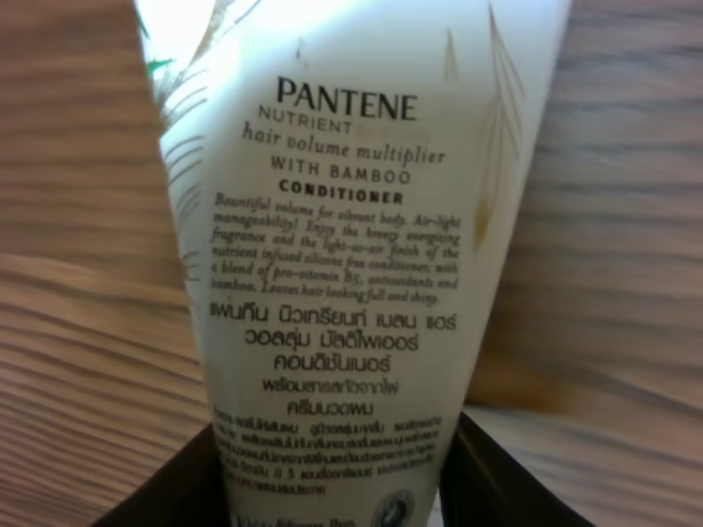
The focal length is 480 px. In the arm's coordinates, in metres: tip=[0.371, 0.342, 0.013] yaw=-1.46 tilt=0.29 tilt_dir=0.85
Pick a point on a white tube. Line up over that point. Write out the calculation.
White tube: pixel (352, 107)
Going straight down, the gripper lands at: (341, 435)
Error right in the image ≈ 0.003 m
Error up in the image ≈ 0.062 m
Image right, in the arm's axes = (cos(yaw), sin(yaw)) = (cos(-1.46), sin(-1.46)) = (0.111, -0.994)
Image up, in the arm's axes = (-sin(yaw), cos(yaw)) = (0.994, 0.111)
Move = error right * image right + error up * image up = 0.003 * (0.111, -0.994) + 0.062 * (0.994, 0.111) = (0.062, 0.004) m
Target = tip + move = (0.371, 0.342) + (0.062, 0.004) = (0.433, 0.346) m
Distance to move = sqrt(0.062^2 + 0.004^2) = 0.062 m
Lined up already (within 0.02 m)? 0.062 >= 0.02, so no
